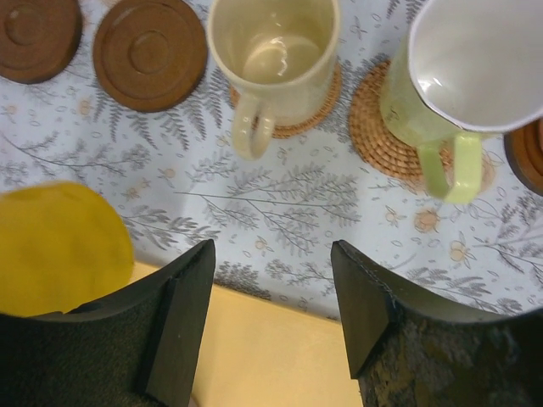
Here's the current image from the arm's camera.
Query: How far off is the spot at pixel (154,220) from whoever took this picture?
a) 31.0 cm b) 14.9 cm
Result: a
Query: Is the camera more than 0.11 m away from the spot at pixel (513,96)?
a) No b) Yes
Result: b
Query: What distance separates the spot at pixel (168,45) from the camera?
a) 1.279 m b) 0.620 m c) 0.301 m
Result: c
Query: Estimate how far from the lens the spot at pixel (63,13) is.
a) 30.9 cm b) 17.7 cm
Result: a
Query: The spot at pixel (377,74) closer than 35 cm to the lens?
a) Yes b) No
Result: a
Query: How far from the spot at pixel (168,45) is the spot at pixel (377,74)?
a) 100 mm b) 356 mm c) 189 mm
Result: c
